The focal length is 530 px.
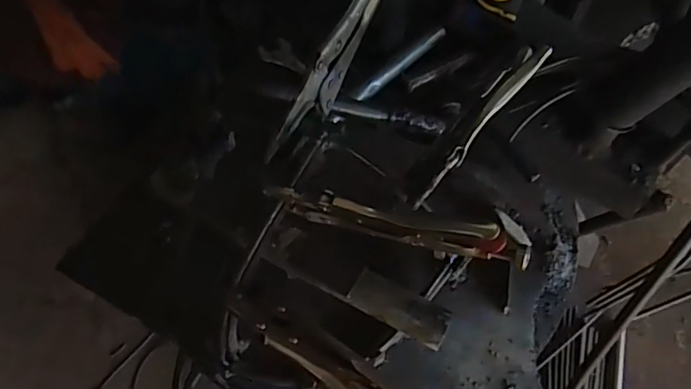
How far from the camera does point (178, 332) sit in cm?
44.8

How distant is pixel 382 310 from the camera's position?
0.425m

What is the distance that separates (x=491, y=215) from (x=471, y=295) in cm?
8.1

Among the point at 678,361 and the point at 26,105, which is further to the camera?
the point at 26,105

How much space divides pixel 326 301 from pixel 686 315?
23.82 inches

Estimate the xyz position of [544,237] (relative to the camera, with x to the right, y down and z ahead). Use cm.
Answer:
(18.6, 4.0, 49.2)

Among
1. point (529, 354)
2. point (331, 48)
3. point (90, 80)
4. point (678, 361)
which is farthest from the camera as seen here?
point (90, 80)

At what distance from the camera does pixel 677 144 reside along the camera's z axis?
538 mm

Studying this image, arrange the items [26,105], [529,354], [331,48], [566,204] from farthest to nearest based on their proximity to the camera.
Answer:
[26,105], [566,204], [529,354], [331,48]

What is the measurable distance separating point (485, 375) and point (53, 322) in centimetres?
118.6

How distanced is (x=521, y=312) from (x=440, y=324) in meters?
0.094

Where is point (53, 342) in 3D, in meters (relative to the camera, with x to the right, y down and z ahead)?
(-0.704, 0.356, 1.266)

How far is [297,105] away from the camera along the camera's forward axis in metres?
0.397

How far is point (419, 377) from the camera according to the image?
0.440m

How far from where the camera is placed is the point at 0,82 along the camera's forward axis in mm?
1498

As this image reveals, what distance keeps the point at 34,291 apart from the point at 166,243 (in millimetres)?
1032

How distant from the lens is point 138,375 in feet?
4.078

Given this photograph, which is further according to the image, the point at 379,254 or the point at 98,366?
the point at 98,366

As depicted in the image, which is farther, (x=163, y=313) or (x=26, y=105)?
(x=26, y=105)

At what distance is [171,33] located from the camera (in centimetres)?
137.6

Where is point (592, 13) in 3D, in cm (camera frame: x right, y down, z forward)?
(35.7, -26.0, 76.0)

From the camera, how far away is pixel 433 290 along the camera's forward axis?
453mm

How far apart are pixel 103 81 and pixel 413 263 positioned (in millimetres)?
1053
